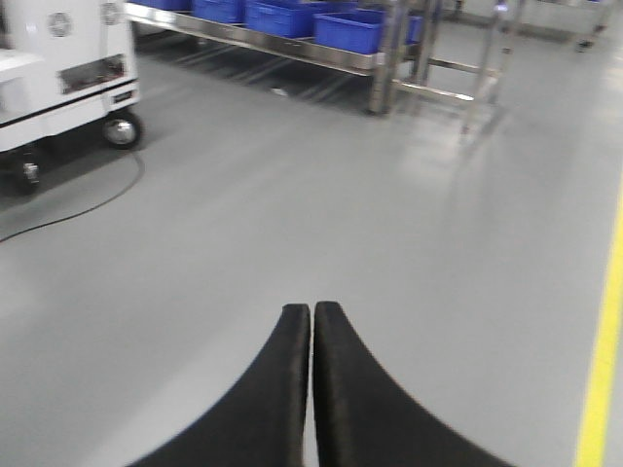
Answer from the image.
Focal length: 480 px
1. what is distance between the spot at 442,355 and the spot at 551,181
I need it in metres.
1.3 metres.
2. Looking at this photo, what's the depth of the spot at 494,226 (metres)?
1.9 metres.
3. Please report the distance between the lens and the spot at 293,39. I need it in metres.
2.8 metres.
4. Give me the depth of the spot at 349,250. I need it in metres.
1.8 metres.
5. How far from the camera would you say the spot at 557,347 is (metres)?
1.4 metres.
